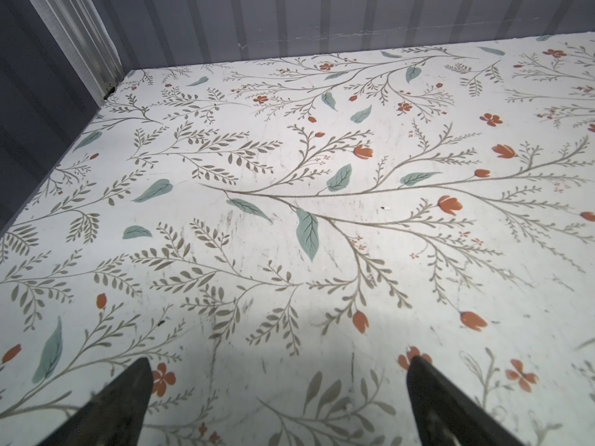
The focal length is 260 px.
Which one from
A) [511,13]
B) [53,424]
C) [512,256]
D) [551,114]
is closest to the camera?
[53,424]

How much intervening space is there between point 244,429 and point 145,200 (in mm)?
166

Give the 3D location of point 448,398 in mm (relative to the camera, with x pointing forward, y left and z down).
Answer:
(76, -43, 47)

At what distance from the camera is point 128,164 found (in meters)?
0.224

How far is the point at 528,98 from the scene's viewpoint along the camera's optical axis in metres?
0.251

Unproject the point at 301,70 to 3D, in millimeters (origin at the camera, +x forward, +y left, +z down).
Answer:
(305, -3, -168)

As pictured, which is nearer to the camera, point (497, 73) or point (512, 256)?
point (512, 256)

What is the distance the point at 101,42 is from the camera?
0.340 m

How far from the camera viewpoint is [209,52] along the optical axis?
36.7 centimetres

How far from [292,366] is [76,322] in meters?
0.131

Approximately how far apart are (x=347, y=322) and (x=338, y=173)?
0.357 ft

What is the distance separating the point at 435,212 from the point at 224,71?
0.284 meters

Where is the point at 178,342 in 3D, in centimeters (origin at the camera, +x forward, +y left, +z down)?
(13.7, 6.6, 6.2)

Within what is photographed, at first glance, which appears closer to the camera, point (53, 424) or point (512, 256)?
point (53, 424)

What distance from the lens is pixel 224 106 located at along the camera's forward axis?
0.887 ft

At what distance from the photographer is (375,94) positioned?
0.878 feet

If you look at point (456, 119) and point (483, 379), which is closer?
point (483, 379)

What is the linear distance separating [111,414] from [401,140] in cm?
24.0

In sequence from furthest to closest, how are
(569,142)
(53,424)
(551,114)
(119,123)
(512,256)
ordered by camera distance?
(119,123)
(551,114)
(569,142)
(512,256)
(53,424)

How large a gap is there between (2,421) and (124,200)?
13.8cm

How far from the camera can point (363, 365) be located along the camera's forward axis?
0.129m

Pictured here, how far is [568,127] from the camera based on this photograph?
226mm

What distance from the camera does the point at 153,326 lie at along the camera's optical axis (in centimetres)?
14.1
